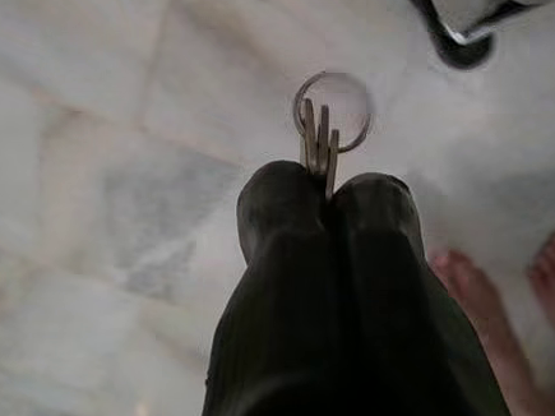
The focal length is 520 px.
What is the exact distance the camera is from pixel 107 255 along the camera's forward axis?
2.562 feet

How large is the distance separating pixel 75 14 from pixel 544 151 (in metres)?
0.594

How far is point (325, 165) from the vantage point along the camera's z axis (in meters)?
0.104

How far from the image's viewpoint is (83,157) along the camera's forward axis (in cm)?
70.8

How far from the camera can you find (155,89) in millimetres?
637

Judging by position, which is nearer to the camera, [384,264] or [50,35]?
[384,264]

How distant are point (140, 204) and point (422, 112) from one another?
15.68 inches

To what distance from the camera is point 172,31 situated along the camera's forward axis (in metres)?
0.600

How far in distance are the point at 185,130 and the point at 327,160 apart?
56.9 cm

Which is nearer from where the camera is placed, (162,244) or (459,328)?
(459,328)

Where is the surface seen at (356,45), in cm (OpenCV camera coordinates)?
(9.2, -18.7, 58.0)

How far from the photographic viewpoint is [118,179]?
2.332 ft

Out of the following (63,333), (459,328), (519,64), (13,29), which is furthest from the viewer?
(63,333)

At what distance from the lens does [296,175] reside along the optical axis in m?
0.095

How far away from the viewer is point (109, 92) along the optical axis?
65.0cm

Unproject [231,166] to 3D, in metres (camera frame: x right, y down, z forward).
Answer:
(-0.059, -0.054, 0.666)

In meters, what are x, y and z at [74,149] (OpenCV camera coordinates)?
(-0.277, -0.079, 0.705)

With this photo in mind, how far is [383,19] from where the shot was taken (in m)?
0.562

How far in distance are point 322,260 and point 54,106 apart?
69.5cm

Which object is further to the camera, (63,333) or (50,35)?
(63,333)

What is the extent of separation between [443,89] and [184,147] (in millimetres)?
330

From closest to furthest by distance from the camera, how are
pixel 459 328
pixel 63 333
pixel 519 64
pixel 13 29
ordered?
pixel 459 328 → pixel 519 64 → pixel 13 29 → pixel 63 333

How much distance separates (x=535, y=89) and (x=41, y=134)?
638 mm
